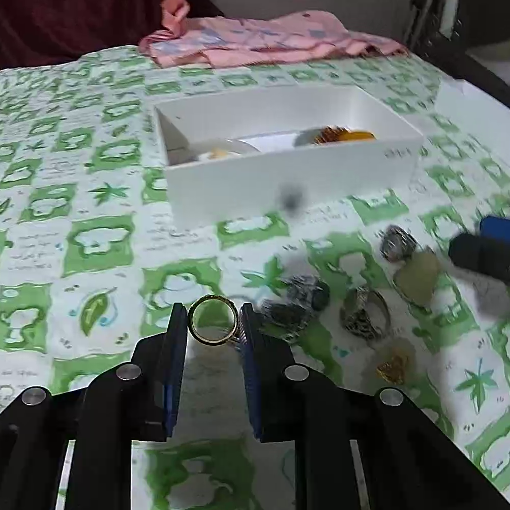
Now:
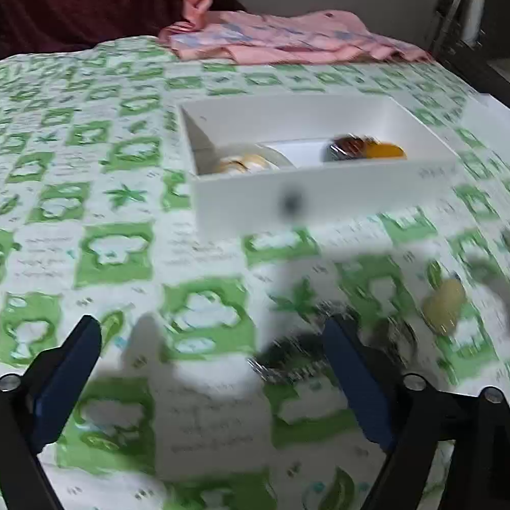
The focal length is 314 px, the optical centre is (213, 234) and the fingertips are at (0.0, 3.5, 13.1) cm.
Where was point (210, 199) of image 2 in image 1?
[183, 187]
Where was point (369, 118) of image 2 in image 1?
[339, 108]
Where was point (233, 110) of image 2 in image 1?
[207, 108]
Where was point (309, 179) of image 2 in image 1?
[276, 163]
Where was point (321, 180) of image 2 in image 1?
[288, 164]
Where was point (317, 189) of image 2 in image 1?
[285, 173]
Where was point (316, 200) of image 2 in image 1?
[286, 184]
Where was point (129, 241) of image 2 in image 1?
[112, 232]
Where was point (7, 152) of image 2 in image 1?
out of view
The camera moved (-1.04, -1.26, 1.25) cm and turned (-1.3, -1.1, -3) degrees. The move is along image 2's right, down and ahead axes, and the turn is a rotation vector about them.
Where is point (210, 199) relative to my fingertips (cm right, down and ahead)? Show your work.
Match in image 1: (183, 187)
Lens distortion: small
With the camera's turn undone = (183, 187) rotated by (1.3, 1.1, 3) degrees = (192, 178)
Parallax in y = 178 − 199 = -21 px
Pixels from centre = 178 − 234 = -56 px
Depth = (focal length × move down − pixels from centre × move ahead) ÷ parallax = (314 × (-1.26) − (-56) × 1.25) ÷ (-21) = (-395.64 − (-70)) ÷ (-21) = -325.64 ÷ (-21) = 15.5 cm
Right of the camera = (x − centre x) × depth ÷ focal length = (210 − 213) × 15.5 ÷ 314 = -0.1 cm
Down from the camera = (y − centre y) × depth ÷ focal length = (199 − 234) × 15.5 ÷ 314 = -1.7 cm
Offset = (right, down, depth) − fingertips = (-0.1, -1.7, 15.5) − (0.0, 3.5, 13.1) = (-0.1, -5.2, 2.4) cm
If I closed now, would that point be between the fingertips? no
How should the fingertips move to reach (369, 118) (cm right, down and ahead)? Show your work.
Match in image 1: (339, 108)
Lens distortion: too large to triangulate
Depth by eye ≈ 23.7 cm
Right of the camera ≈ 13.6 cm
Down from the camera ≈ -10.2 cm
Offset = (right, down, depth) − fingertips = (13.6, -10.2, 23.7) − (0.0, 3.5, 13.1) = (13.6, -13.7, 10.6) cm
If I closed now, would that point be between the fingertips? no
